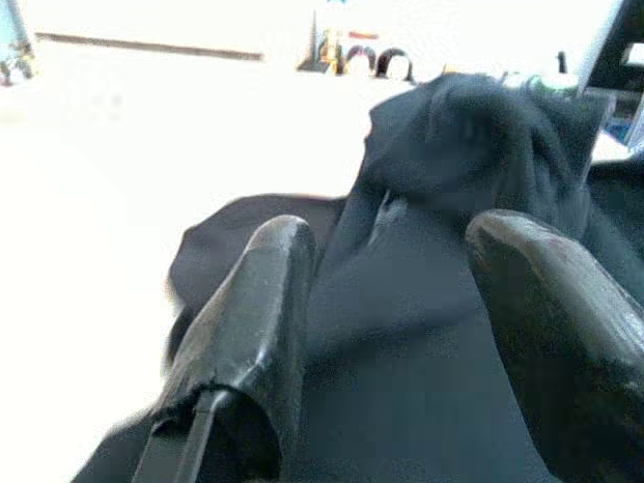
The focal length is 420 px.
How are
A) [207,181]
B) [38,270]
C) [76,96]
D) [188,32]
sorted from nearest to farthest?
[38,270] → [207,181] → [76,96] → [188,32]

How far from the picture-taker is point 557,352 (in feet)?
0.207

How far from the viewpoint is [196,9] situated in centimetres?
91.2

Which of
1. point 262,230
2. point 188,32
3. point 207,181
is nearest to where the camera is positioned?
point 262,230

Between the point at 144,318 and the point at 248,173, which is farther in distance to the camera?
the point at 248,173

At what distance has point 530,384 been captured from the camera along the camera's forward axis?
0.070 m

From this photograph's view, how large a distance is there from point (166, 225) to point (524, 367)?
25.2cm

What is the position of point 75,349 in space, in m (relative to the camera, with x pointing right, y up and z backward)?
(-0.112, -0.049, -0.190)

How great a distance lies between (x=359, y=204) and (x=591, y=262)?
7.73 inches

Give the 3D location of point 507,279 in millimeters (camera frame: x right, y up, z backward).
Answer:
(34, -7, -77)

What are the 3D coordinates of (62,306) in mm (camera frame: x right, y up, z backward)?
(-131, -33, -213)

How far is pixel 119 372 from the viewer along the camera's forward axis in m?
0.181

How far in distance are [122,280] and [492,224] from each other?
207 mm

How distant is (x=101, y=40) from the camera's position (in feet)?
3.199

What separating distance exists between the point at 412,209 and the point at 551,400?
0.184 m

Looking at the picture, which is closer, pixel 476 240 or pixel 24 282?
pixel 476 240

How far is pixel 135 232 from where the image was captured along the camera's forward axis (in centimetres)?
27.0

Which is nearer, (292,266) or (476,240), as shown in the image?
(292,266)

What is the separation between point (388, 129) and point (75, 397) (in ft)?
0.727

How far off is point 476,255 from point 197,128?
41.1cm

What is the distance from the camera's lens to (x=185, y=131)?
0.434 meters

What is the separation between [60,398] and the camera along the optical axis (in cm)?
16.8

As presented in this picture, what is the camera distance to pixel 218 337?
59mm
